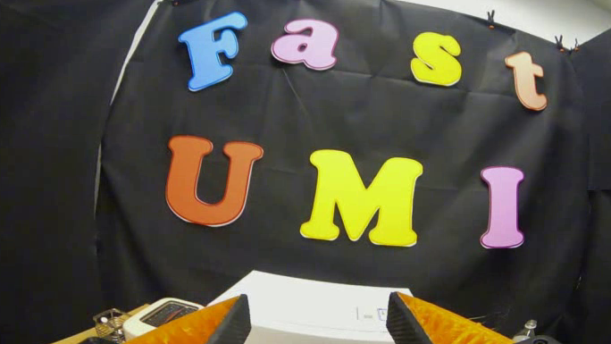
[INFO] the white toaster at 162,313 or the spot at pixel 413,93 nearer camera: the white toaster at 162,313
